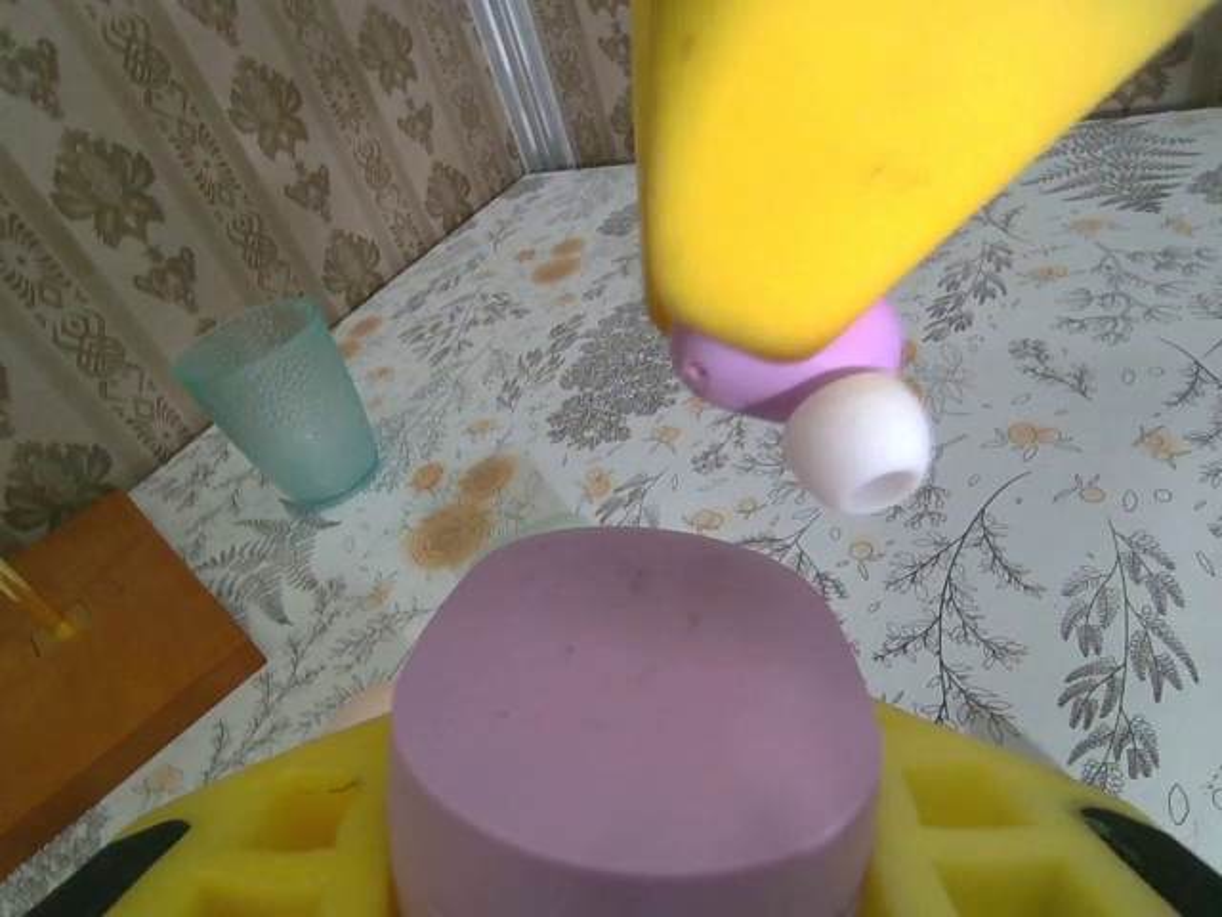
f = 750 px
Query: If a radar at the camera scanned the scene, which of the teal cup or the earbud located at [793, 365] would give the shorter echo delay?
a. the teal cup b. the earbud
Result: b.
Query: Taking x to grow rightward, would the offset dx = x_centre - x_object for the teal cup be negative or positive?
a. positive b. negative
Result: a.
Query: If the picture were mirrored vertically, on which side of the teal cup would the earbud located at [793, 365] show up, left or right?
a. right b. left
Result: a.
